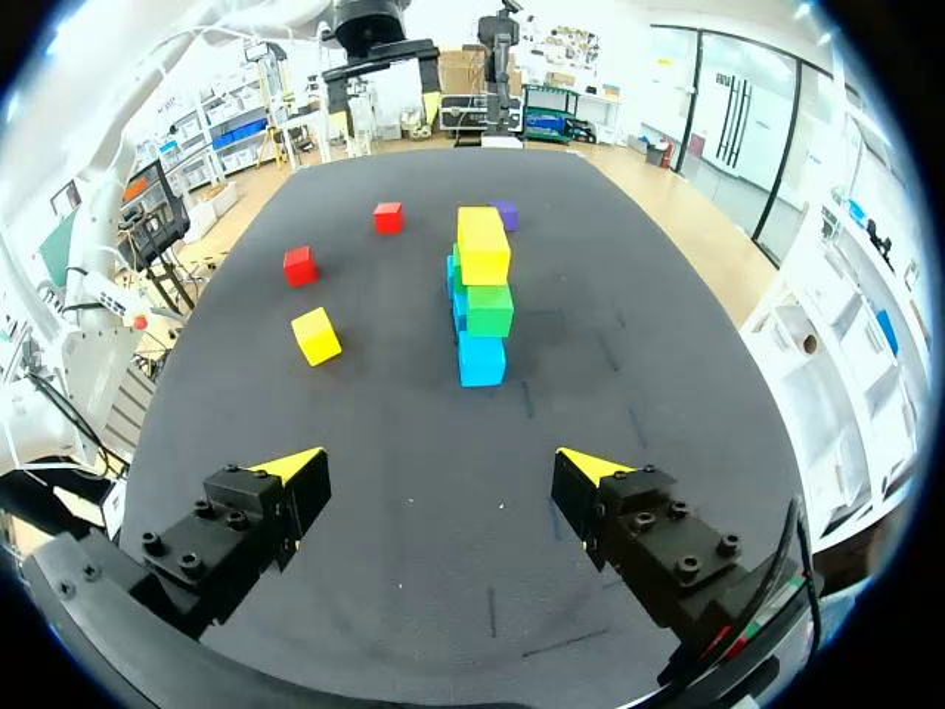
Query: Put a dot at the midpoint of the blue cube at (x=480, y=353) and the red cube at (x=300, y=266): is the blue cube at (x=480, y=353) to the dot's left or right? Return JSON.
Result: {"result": "right"}
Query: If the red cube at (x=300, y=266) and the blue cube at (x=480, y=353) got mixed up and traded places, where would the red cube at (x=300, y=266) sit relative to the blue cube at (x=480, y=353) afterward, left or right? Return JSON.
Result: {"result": "right"}
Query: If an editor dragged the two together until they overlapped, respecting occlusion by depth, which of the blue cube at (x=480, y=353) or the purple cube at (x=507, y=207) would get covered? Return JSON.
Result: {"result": "the purple cube"}
